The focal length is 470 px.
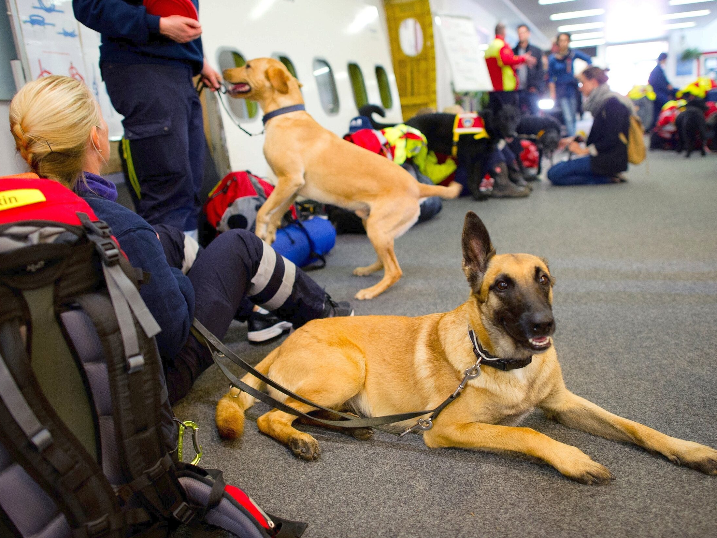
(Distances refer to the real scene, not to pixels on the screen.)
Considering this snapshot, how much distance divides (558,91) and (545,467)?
11.5 metres

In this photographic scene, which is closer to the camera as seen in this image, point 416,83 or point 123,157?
point 123,157

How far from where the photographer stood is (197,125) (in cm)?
299

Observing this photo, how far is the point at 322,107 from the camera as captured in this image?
247 inches

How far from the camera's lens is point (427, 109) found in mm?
7912

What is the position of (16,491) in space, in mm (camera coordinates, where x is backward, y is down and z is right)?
(-891, 415, -636)

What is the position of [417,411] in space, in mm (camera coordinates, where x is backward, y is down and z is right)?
(-1621, 494, 204)

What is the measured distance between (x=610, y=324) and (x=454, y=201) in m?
4.21

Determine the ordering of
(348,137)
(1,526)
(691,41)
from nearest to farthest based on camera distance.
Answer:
(1,526) < (348,137) < (691,41)

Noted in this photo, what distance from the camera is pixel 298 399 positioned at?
1.54 m

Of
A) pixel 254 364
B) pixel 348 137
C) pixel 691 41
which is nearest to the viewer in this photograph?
pixel 254 364

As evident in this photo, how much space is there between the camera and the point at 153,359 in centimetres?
101

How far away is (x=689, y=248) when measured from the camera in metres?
3.53

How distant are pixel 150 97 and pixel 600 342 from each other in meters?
2.62

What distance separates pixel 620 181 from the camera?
6839 mm

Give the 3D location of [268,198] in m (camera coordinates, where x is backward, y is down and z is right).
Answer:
(-3.36, -0.50, -0.64)

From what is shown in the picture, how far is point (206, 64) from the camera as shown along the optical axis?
121 inches

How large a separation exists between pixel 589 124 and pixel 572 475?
19.5 m

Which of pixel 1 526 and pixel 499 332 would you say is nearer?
pixel 1 526

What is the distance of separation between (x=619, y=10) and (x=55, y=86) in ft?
71.5

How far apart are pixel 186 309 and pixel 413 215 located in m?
2.19

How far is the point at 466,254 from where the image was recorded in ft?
5.23
